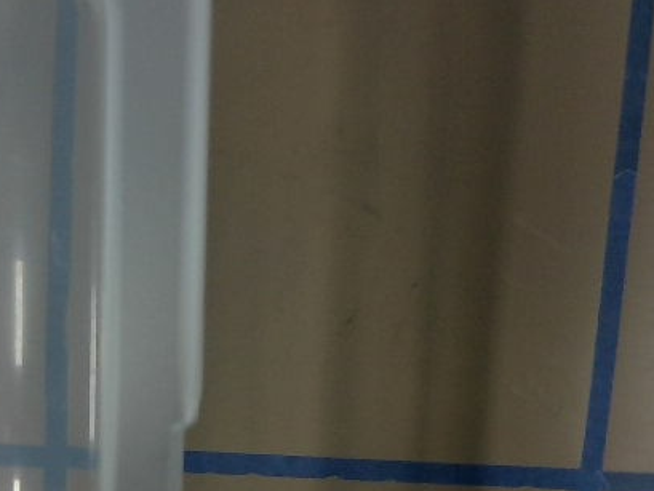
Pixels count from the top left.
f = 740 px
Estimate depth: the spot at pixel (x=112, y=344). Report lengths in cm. The depth is 30.9 centimetres.
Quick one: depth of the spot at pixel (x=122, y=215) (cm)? About 30.6 centimetres.
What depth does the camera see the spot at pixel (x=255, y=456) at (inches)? It's roughly 12.6 inches from the lens.
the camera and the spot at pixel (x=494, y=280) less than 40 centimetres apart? Yes.
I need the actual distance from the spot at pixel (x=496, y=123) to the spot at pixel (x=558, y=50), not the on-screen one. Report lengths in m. It's about 0.039 metres.
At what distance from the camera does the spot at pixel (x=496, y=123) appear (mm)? It's 324 millimetres away.
